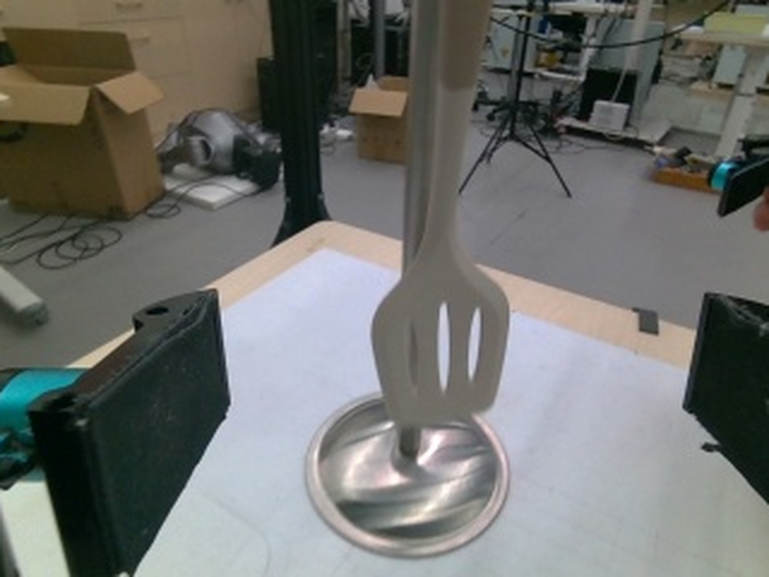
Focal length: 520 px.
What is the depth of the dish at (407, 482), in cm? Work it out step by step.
Real span ≈ 14.3 cm
Opposite edges: (305, 460), (503, 502)
Apparent span = √((503 − 305)² + (502 − 460)²) = 202 px
Depth = focal length × real span / apparent span = 520 × 14.3 / 202 = 36.8 cm
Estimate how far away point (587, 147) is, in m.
3.23
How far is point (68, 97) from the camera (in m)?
1.81
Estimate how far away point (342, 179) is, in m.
2.61
